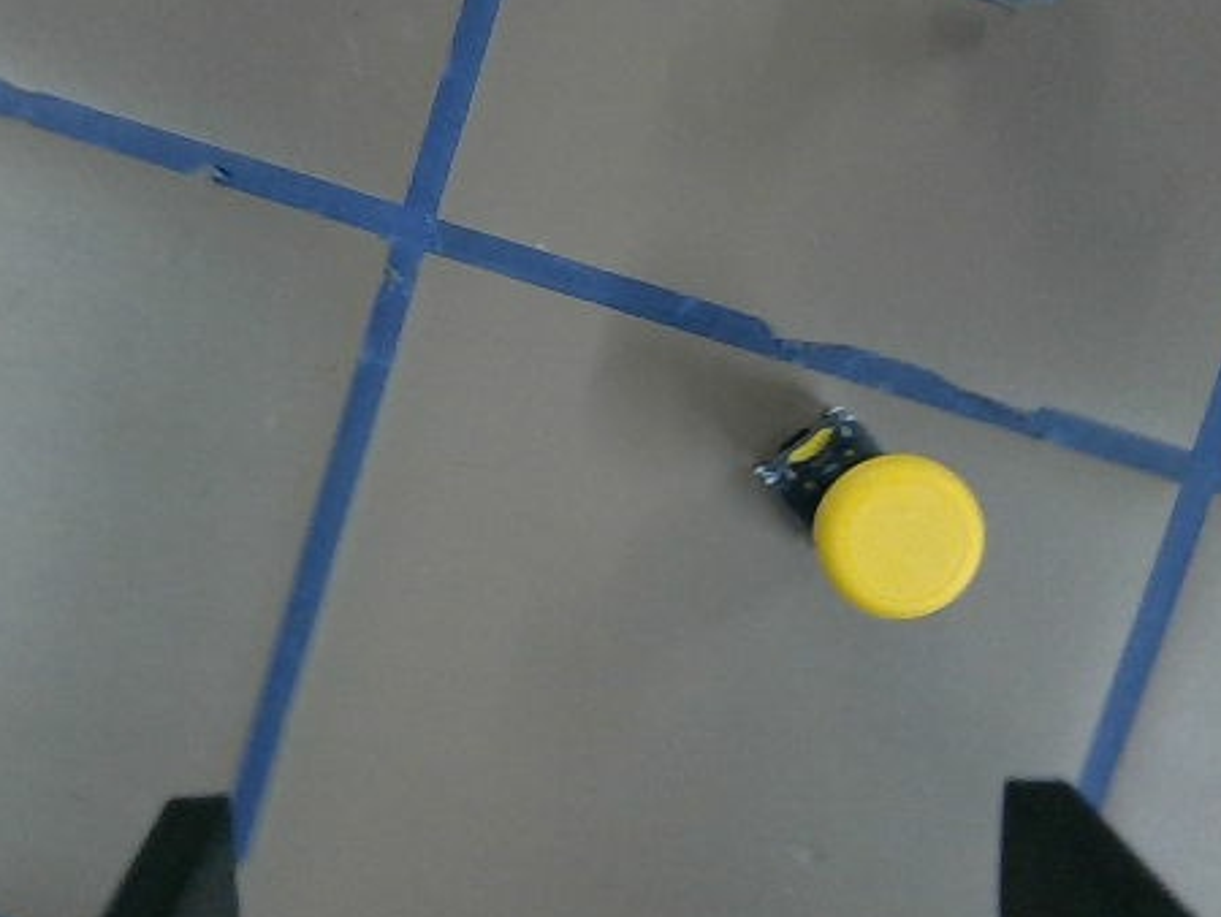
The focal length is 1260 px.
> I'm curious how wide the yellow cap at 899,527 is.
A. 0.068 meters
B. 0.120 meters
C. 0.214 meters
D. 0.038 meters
D
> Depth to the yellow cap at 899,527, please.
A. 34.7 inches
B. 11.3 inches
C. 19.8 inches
B
